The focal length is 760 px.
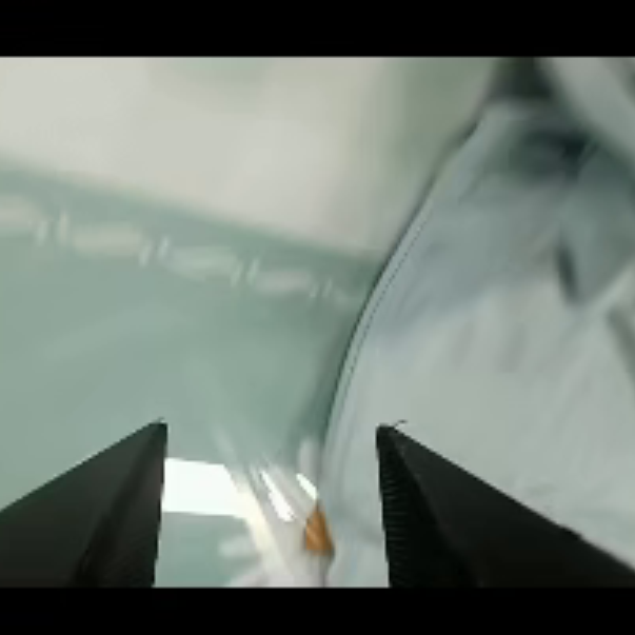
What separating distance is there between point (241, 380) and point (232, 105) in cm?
10.4

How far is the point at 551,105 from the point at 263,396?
166 mm

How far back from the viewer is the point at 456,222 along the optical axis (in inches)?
12.44

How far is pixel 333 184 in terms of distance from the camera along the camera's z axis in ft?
0.92

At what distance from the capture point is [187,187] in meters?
0.25

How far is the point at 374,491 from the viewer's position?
1.176 ft

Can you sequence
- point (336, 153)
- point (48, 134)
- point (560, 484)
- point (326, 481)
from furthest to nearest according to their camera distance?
point (560, 484) → point (326, 481) → point (336, 153) → point (48, 134)

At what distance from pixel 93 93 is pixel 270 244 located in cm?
8.2

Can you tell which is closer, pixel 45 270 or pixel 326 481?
pixel 45 270

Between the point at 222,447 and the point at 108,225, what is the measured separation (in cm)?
10.5

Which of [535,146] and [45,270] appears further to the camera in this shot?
[535,146]

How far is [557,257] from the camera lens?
35.4cm

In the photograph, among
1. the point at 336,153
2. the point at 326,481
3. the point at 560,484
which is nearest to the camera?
the point at 336,153

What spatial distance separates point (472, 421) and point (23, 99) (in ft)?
0.83

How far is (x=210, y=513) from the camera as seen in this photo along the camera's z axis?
0.32m

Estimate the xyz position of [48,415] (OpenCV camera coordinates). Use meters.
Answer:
(-0.093, 0.034, 0.260)

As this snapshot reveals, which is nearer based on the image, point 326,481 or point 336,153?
point 336,153

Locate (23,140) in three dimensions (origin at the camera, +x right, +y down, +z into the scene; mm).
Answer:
(-87, -52, 222)

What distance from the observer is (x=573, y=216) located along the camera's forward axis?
34.8cm

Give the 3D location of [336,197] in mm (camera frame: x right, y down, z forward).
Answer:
(7, -44, 283)

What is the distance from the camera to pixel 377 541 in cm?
37.7

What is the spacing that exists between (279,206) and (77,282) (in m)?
0.08

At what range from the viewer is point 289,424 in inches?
12.43
